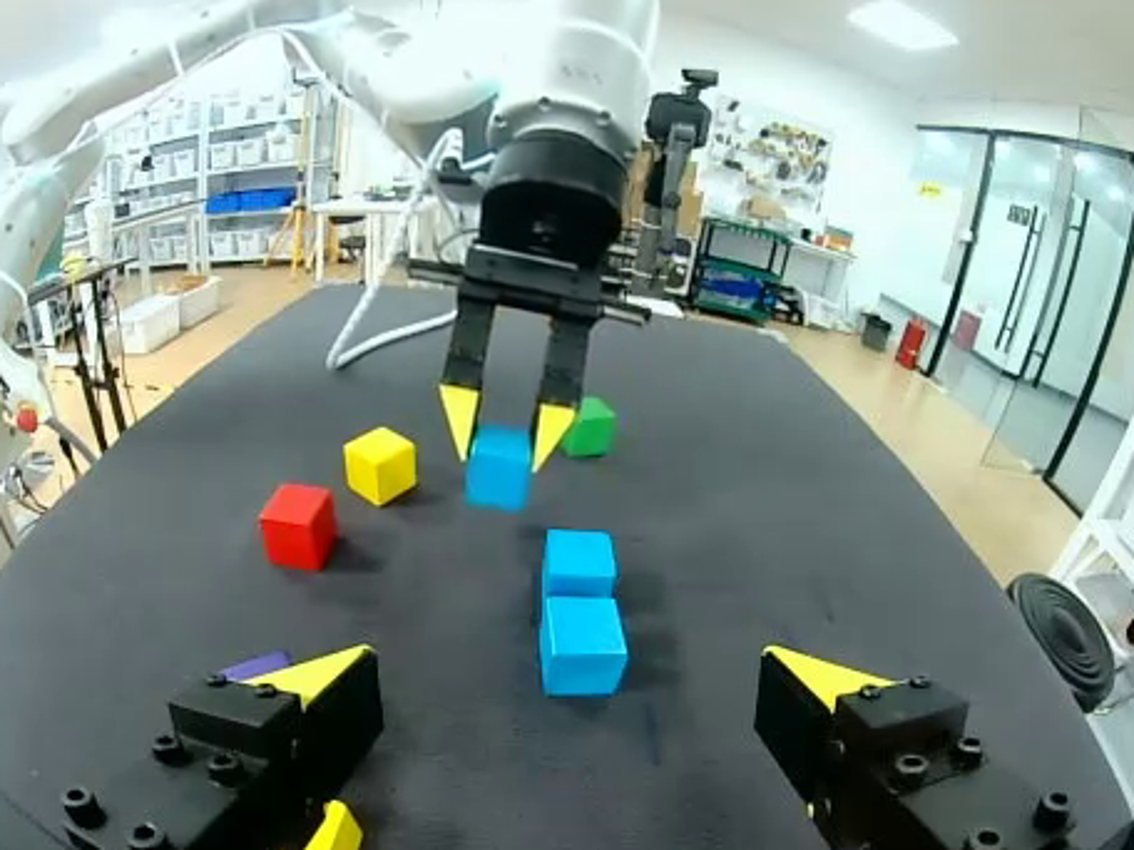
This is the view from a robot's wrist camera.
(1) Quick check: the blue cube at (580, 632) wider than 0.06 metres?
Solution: No.
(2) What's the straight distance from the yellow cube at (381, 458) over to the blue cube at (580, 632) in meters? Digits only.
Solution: 0.151
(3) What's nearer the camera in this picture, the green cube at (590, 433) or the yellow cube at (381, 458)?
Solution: yellow cube
